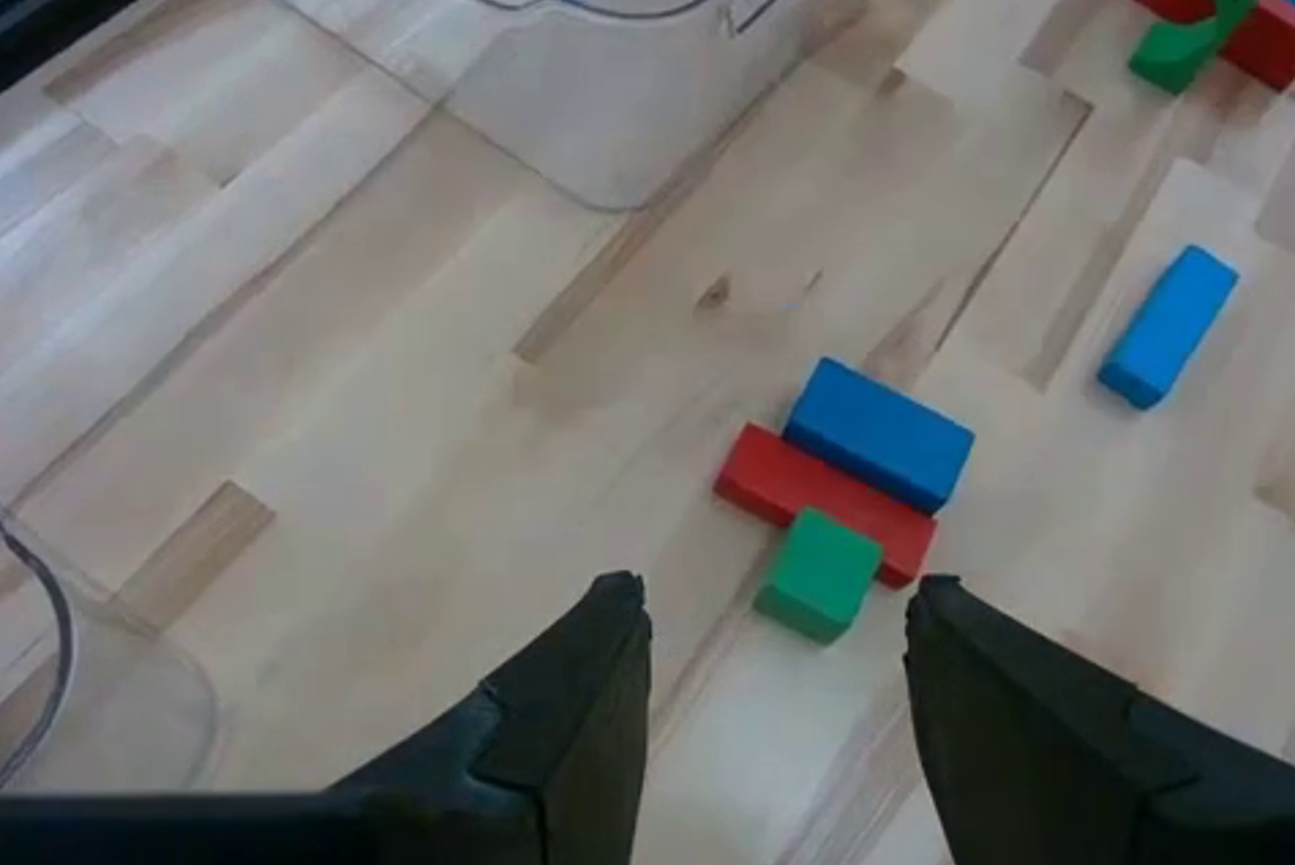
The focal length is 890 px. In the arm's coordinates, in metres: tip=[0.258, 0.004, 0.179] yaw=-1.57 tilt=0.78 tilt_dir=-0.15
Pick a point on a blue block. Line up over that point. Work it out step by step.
Blue block: at (865, 427)
Where the gripper would land: (647, 756)
Offset right in the image ≈ 0.068 m
Offset up in the image ≈ 0.104 m
Image right, in the arm's axes = (cos(yaw), sin(yaw)) = (cos(-1.57), sin(-1.57)) = (0.001, -1.000)
Image up, in the arm's axes = (-sin(yaw), cos(yaw)) = (1.000, 0.001)
Move = offset right * image right + offset up * image up = 0.068 * (0.001, -1.000) + 0.104 * (1.000, 0.001) = (0.104, -0.068) m
Target = tip + move = (0.258, 0.004) + (0.104, -0.068) = (0.362, -0.064) m
Length of the move = sqrt(0.104^2 + (-0.068)^2) = 0.124 m
Already lined up (within 0.02 m)? 0.124 >= 0.02, so no
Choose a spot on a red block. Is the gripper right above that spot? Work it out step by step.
Red block: at (775, 478)
Where the gripper would land: (647, 756)
Offset right in the image ≈ 0.039 m
Offset up in the image ≈ 0.089 m
Image right, in the arm's axes = (cos(yaw), sin(yaw)) = (cos(-1.57), sin(-1.57)) = (0.001, -1.000)
Image up, in the arm's axes = (-sin(yaw), cos(yaw)) = (1.000, 0.001)
Move = offset right * image right + offset up * image up = 0.039 * (0.001, -1.000) + 0.089 * (1.000, 0.001) = (0.089, -0.039) m
Target = tip + move = (0.258, 0.004) + (0.089, -0.039) = (0.347, -0.035) m
Length of the move = sqrt(0.089^2 + (-0.039)^2) = 0.097 m
Lined up (within 0.02 m)? 0.097 >= 0.02, so no
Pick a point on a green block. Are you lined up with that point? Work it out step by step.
Green block: at (830, 558)
Where the gripper would land: (647, 756)
Offset right in the image ≈ 0.053 m
Offset up in the image ≈ 0.058 m
Image right, in the arm's axes = (cos(yaw), sin(yaw)) = (cos(-1.57), sin(-1.57)) = (0.001, -1.000)
Image up, in the arm's axes = (-sin(yaw), cos(yaw)) = (1.000, 0.001)
Move = offset right * image right + offset up * image up = 0.053 * (0.001, -1.000) + 0.058 * (1.000, 0.001) = (0.058, -0.053) m
Target = tip + move = (0.258, 0.004) + (0.058, -0.053) = (0.316, -0.049) m
Length of the move = sqrt(0.058^2 + (-0.053)^2) = 0.079 m
Lined up (within 0.02 m)? 0.079 >= 0.02, so no
